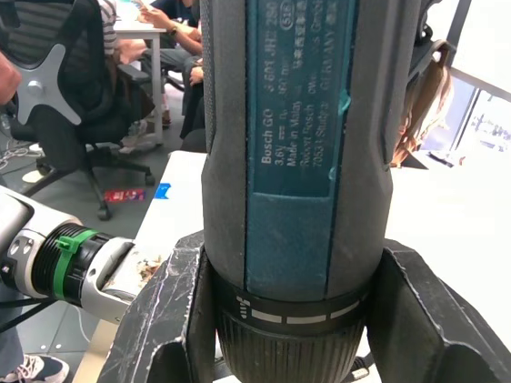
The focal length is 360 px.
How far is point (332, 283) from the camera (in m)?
0.067
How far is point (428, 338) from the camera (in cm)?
6.0
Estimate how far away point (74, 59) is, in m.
1.171
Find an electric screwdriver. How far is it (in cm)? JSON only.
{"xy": [307, 61], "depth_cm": 5.5}
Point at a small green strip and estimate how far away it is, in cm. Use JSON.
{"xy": [68, 244], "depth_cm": 24.6}
